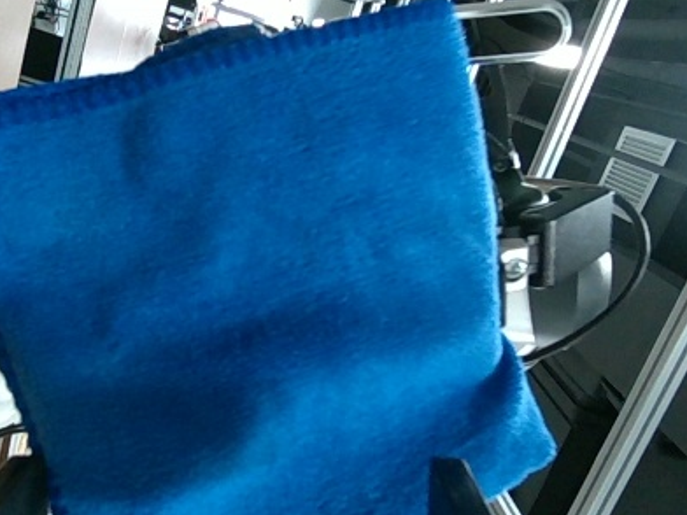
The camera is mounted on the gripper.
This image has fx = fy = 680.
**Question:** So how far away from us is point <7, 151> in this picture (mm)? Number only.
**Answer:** 143

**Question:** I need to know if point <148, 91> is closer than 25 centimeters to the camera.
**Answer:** yes

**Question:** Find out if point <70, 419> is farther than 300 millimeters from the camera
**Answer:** no

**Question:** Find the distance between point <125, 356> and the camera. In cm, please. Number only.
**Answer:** 15.6

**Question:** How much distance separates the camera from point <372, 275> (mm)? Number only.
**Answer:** 186

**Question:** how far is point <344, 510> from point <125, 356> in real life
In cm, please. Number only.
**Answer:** 7.4

